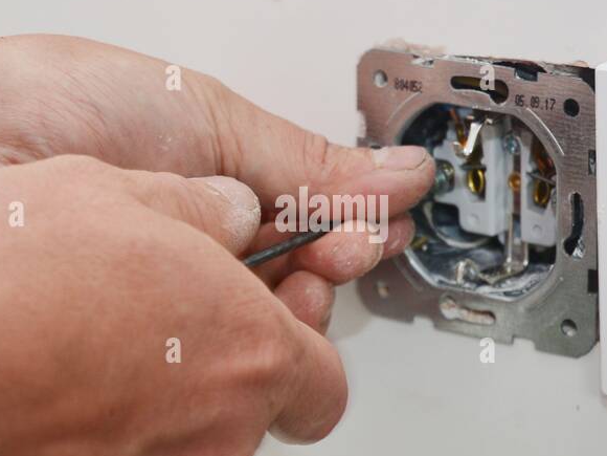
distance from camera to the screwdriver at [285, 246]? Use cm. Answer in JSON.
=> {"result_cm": 51.8}
